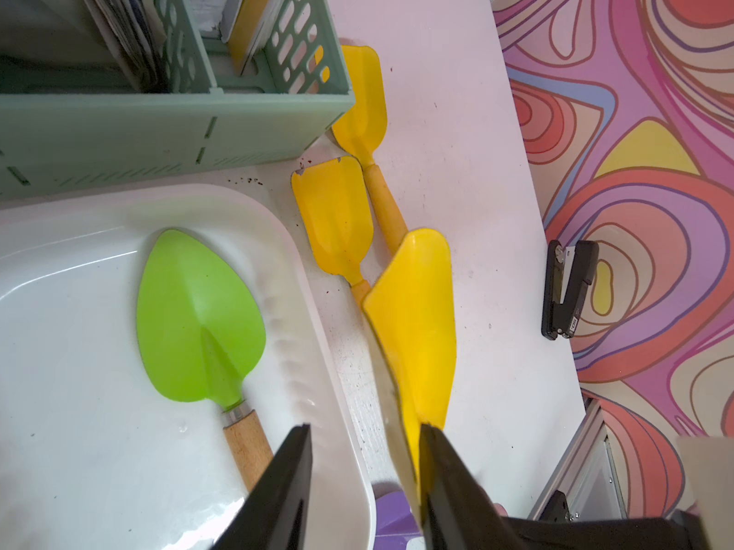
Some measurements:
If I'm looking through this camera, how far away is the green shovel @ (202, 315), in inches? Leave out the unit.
8.0
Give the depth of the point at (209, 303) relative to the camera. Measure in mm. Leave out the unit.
204
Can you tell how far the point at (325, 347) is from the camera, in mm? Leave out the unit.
198
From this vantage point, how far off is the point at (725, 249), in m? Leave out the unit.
0.414
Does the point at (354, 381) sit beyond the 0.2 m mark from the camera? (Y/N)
Y.
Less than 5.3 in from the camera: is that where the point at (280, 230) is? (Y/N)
N.
